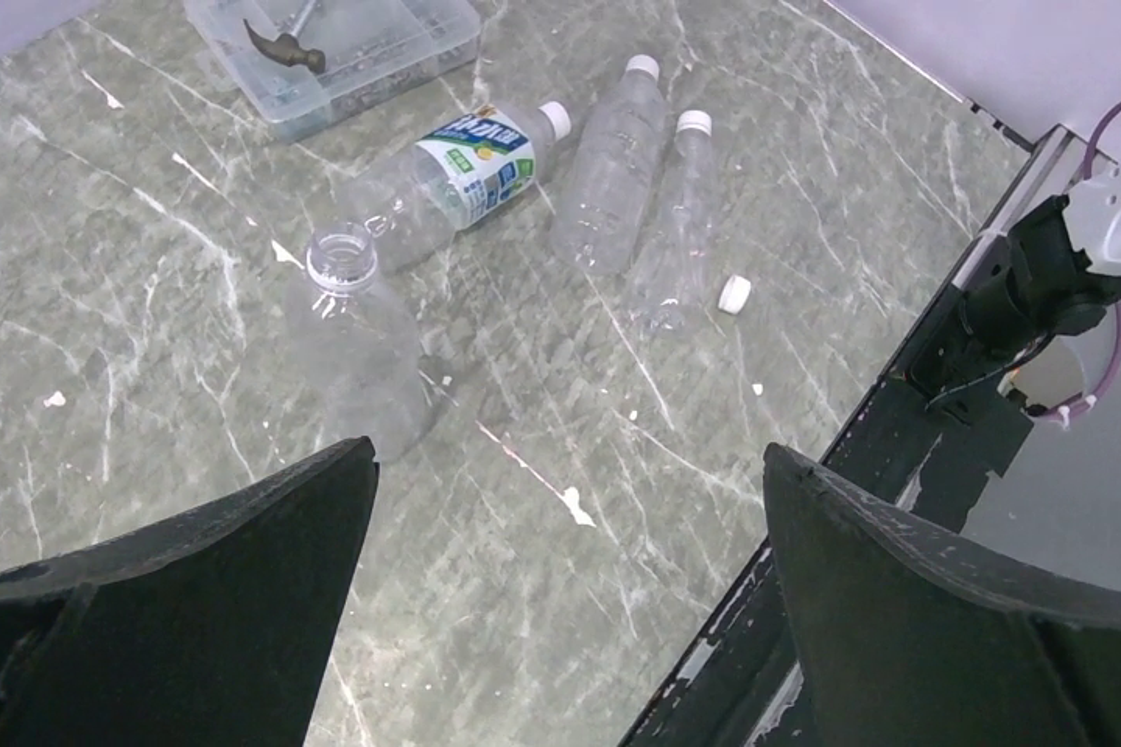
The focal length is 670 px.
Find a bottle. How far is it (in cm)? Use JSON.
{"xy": [607, 190], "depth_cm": 50.8}
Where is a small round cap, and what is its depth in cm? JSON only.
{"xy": [735, 291], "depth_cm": 54.1}
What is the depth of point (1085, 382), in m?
0.597
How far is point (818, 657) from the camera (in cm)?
11.3
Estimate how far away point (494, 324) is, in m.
0.523
